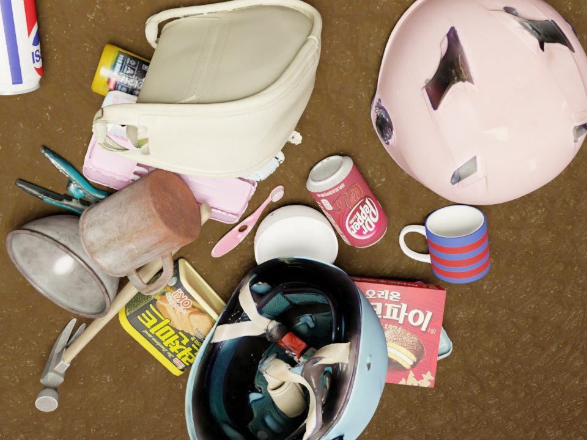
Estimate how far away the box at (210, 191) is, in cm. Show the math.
Opposite edges: (101, 105), (279, 165)
True size ≈ 21.5 cm
Apparent size = sqrt((279 - 101)^2 + (165 - 105)^2) = 188 px
Focal length ≈ 560 px
Depth = focal length * true size / apparent size = 560 * 21.5 / 188 = 64.0 cm
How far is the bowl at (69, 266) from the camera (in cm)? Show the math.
Opposite edges: (33, 220), (98, 317)
True size ≈ 14.1 cm
Apparent size = sqrt((98 - 33)^2 + (317 - 220)^2) = 117 px
Depth = focal length * true size / apparent size = 560 * 14.1 / 117 = 67.5 cm
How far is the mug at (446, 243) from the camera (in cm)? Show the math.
Opposite edges: (399, 243), (489, 243)
True size ≈ 12.1 cm
Apparent size = 489 - 399 = 90 px
Depth = focal length * true size / apparent size = 560 * 12.1 / 90 = 75.3 cm
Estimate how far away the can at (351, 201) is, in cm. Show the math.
Opposite edges: (320, 160), (373, 245)
True size ≈ 12.4 cm
Apparent size = sqrt((373 - 320)^2 + (245 - 160)^2) = 100 px
Depth = focal length * true size / apparent size = 560 * 12.4 / 100 = 69.4 cm
